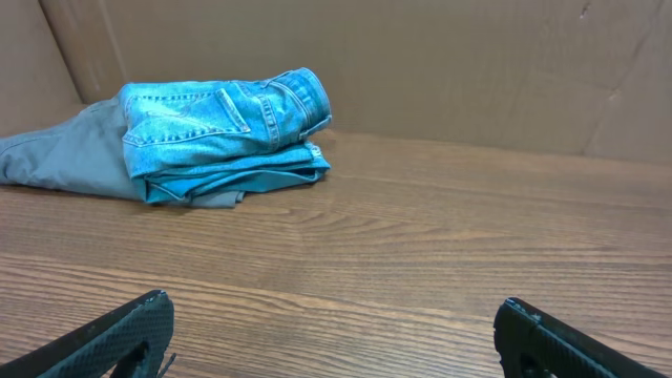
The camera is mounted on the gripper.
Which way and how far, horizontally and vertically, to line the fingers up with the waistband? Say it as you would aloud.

left five centimetres / up one centimetre

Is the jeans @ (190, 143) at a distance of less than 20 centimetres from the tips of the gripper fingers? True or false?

false

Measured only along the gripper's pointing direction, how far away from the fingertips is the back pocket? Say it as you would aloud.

thirty-three centimetres

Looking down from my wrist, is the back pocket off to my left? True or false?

true

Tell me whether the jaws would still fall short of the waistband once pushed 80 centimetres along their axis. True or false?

false

